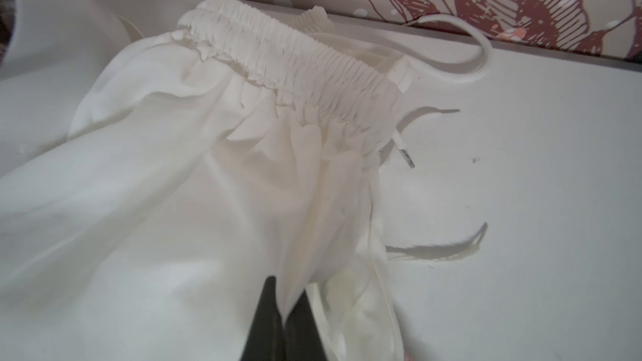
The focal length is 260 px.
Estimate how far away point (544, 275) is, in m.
0.164
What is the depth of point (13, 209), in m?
0.146
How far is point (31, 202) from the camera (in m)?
0.146
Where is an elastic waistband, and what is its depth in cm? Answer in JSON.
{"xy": [314, 75], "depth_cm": 14.4}
